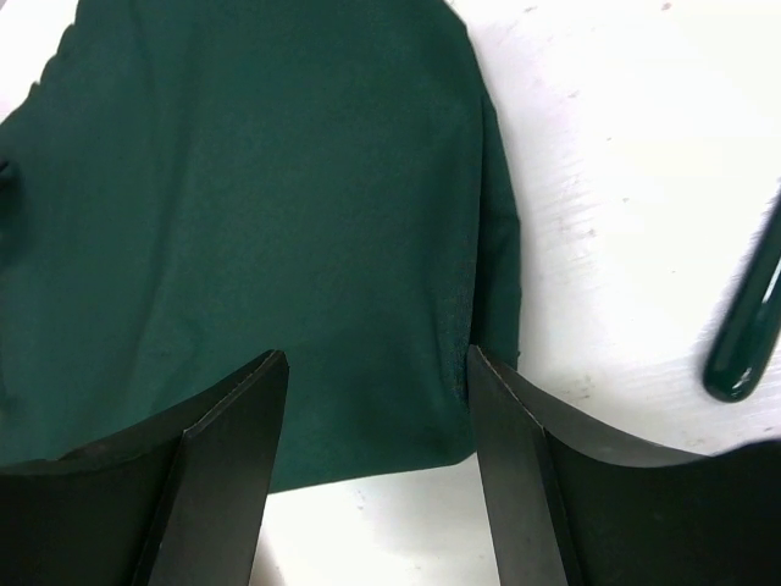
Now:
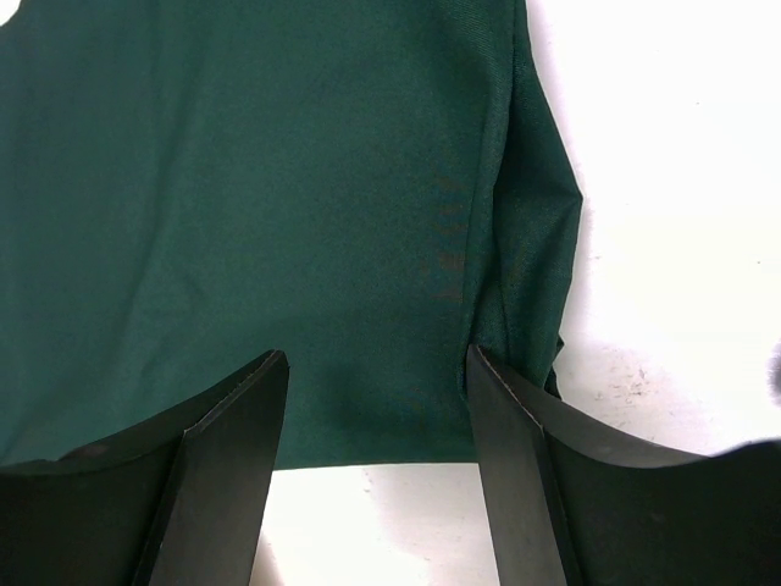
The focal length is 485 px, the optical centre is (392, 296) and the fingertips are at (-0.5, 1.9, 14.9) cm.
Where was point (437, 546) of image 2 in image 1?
[426, 554]
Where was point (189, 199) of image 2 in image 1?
[186, 249]
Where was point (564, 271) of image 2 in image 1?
[513, 290]
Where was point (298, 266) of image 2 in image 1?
[289, 301]
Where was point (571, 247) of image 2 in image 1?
[517, 269]
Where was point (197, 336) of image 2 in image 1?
[198, 375]
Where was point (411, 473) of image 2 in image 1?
[400, 489]
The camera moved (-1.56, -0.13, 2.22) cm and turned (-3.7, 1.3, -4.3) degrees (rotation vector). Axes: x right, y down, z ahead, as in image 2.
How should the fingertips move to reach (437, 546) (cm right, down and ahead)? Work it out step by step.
Same point in image 1: (426, 554)
Lens distortion: small
With the camera's turn undone = (426, 554) rotated by (3.7, -1.3, 4.3) degrees = (396, 516)
Shift in x = 396 - 437 = -41 px
Pixels from centre = 396 - 392 = 4 px
Depth = (focal length * move right - pixels from centre * move ahead) / shift = (485 * (-1.56) - 4 * 2.22) / (-41) = (-756.6 - 8.88) / (-41) = -765.48 / (-41) = 18.7 cm
Right of the camera = (x - centre x) * depth / focal length = (437 - 392) * 18.7 / 485 = 1.7 cm
Down from the camera = (y - centre y) * depth / focal length = (546 - 296) * 18.7 / 485 = 9.6 cm
Offset = (right, down, depth) - fingertips = (1.7, 9.6, 18.7) - (-0.5, 1.9, 14.9) = (2.2, 7.7, 3.8) cm
Between the fingers? no
